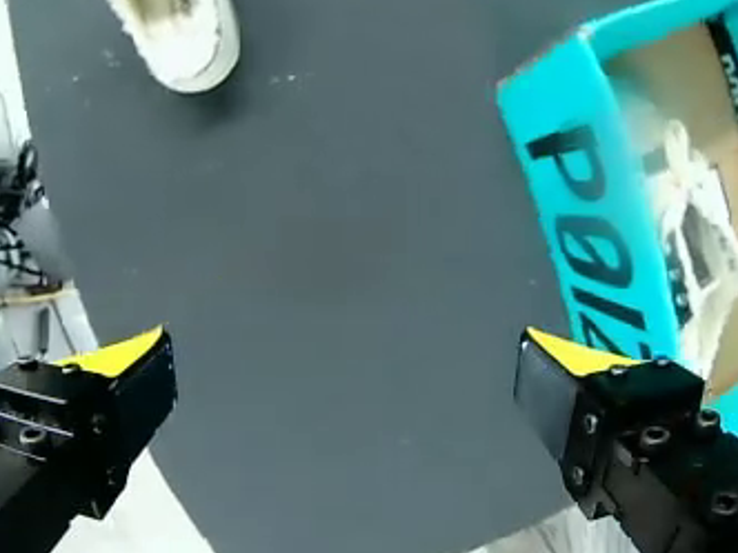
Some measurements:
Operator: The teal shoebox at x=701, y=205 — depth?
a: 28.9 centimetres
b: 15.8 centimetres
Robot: a
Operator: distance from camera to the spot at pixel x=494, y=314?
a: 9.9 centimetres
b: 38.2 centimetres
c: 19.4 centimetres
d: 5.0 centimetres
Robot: b
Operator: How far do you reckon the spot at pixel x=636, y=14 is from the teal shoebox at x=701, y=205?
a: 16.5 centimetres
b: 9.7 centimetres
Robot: a
